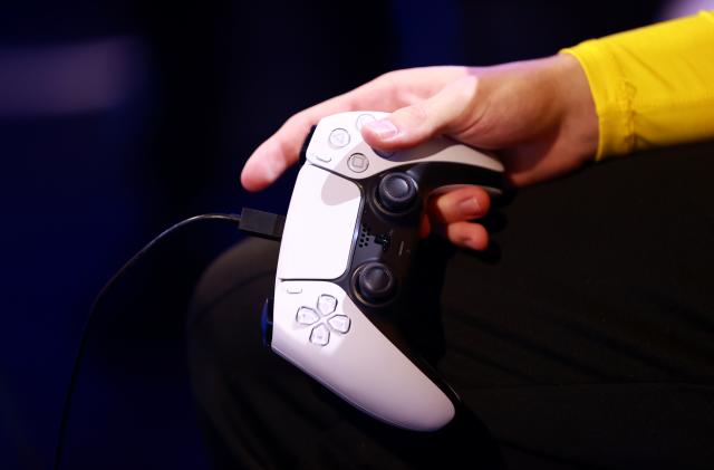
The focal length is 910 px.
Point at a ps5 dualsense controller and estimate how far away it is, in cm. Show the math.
Location: (364, 268)
Edges: (357, 406), (370, 112)
Span in pixels = √((370 - 357)² + (406 - 112)²) = 294 px
Actual span ≈ 15.7 cm
Distance = focal length × actual span / span in pixels = 910 × 15.7 / 294 = 48.6 cm
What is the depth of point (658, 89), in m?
0.550
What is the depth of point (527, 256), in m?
0.528
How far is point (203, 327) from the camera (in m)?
0.580
